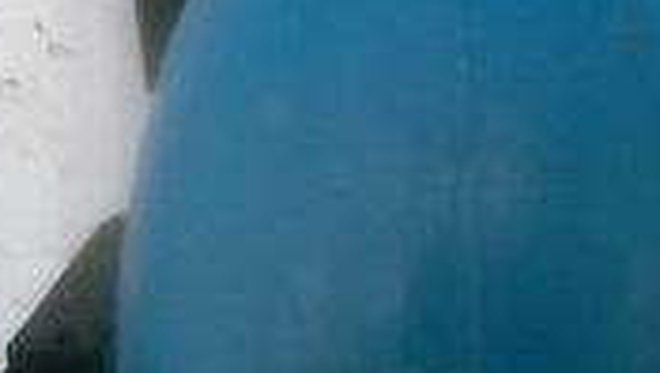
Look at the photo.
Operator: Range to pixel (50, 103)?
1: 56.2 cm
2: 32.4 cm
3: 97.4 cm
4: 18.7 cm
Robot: 2
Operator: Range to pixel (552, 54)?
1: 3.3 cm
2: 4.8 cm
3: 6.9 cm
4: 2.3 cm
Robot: 3
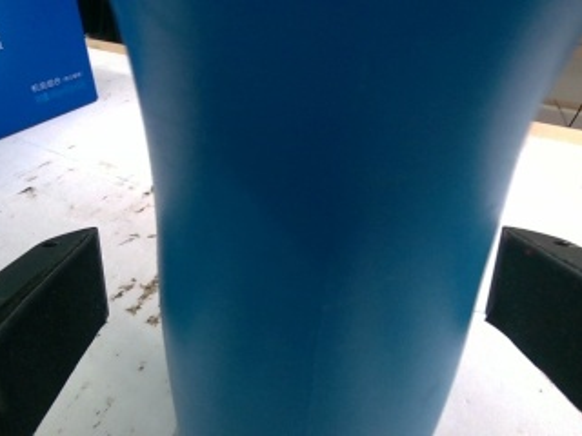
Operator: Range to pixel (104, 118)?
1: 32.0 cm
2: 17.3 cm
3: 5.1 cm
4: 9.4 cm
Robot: 1
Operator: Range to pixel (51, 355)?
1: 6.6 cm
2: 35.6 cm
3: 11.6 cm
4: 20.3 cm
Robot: 1
